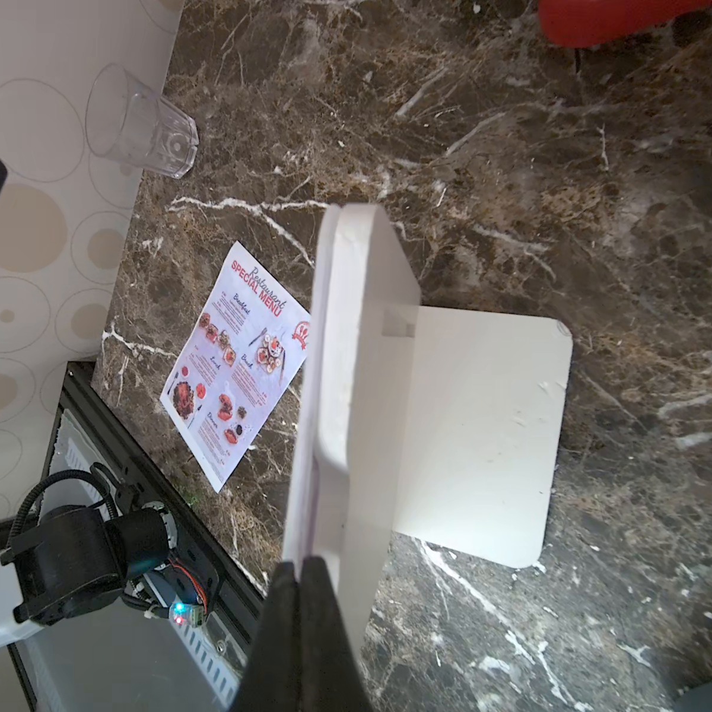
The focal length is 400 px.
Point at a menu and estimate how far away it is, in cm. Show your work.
Position in the image: (244, 349)
Edges: (193, 454), (277, 282)
Apparent size = √((277 − 193)² + (454 − 282)²) = 191 px
True size ≈ 20.6 cm
Distance = focal length × true size ÷ apparent size = 400 × 20.6 ÷ 191 = 43.1 cm
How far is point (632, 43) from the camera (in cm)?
22.5
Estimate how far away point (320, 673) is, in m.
0.062
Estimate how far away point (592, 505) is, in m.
0.234
